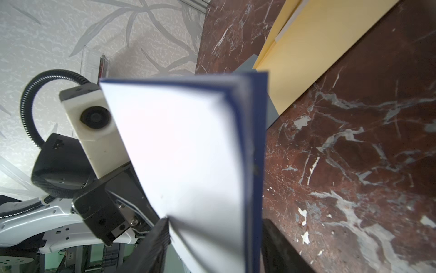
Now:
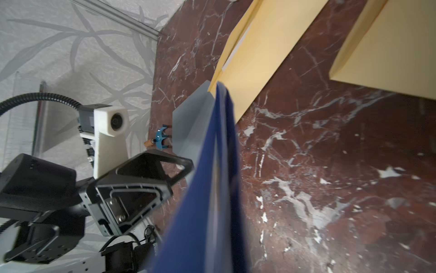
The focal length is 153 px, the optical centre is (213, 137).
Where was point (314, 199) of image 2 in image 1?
[401, 243]
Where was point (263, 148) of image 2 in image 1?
[319, 148]
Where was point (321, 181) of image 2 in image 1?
[424, 220]
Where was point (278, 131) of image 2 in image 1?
[350, 128]
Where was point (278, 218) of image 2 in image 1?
[326, 246]
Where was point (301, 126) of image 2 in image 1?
[397, 124]
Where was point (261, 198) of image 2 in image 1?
[304, 213]
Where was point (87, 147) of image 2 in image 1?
moved
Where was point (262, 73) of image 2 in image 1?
[337, 40]
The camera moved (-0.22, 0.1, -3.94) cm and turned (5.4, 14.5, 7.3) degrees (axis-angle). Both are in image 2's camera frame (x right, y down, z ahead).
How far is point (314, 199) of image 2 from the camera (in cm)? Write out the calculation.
Same point in image 1: (401, 243)
Lens distortion: small, but non-square pixels can throw off triangulation
Estimated depth ≈ 17.6 cm
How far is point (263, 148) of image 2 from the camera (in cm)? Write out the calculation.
Same point in image 1: (319, 148)
Lens distortion: small
Corrected for the turn = (319, 148) rotated by (-5.4, -14.5, -7.3) degrees = (271, 151)
Parallax in x = 271 − 263 = 8 px, too small to triangulate
Estimated depth ≈ 23.2 cm
